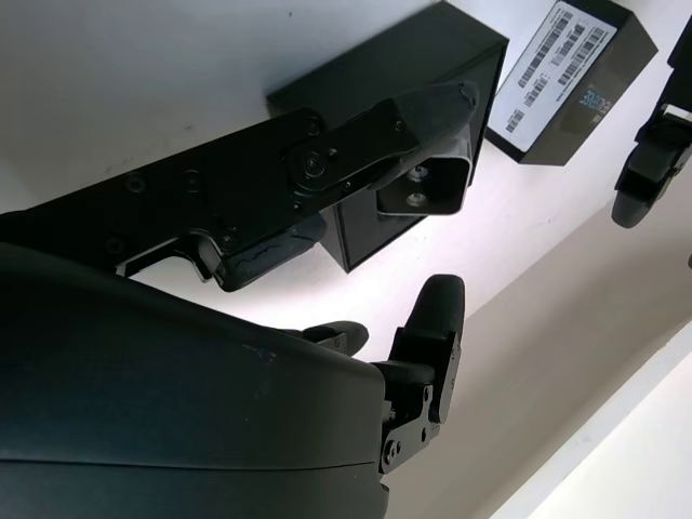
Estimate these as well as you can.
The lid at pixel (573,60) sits 9.1 inches from the camera.
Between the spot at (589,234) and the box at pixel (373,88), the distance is 30.7 inches.
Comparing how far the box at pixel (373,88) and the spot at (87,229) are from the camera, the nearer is the spot at (87,229).
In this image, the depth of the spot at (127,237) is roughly 2.8 inches.
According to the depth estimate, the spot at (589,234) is 31.3 inches from the camera.
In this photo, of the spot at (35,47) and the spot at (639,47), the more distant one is the spot at (639,47).
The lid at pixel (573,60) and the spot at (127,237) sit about 9.8 inches from each other.
